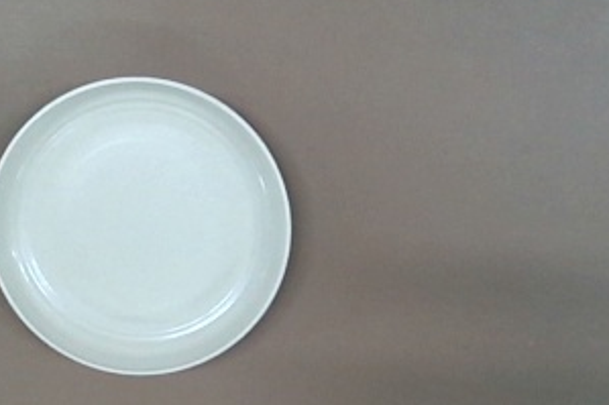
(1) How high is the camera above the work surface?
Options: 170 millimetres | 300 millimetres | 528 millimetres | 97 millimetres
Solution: 528 millimetres
